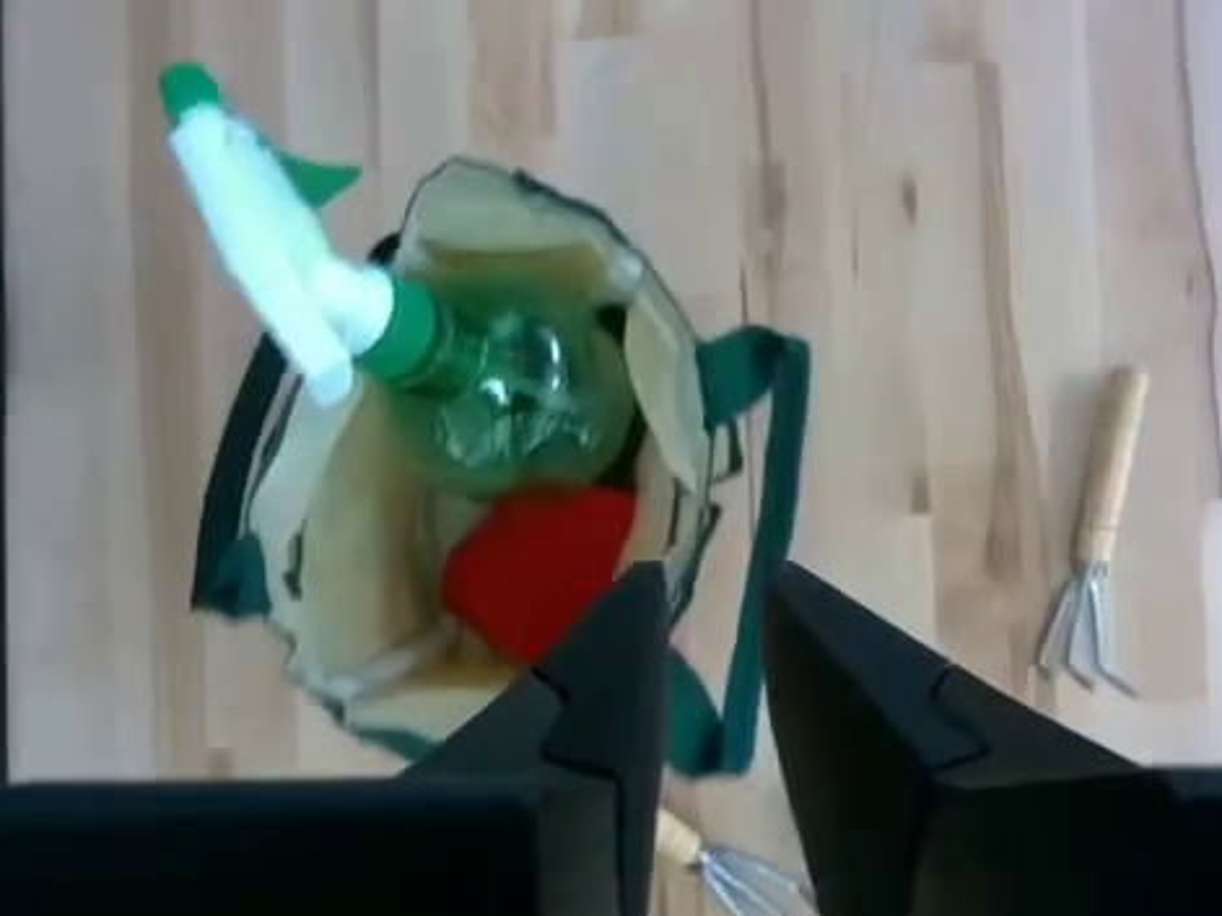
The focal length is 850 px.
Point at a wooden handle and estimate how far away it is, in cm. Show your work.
Position in the image: (1129, 380)
Opposite edges: (1089, 561), (1129, 370)
Size in the image = √((1129 − 1089)² + (561 − 370)²) = 195 px
True size ≈ 9.1 cm
Distance = focal length × true size ÷ size in the image = 850 × 9.1 ÷ 195 = 39.7 cm
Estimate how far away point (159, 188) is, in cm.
41.1
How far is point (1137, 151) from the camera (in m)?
0.41
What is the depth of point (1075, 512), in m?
0.41
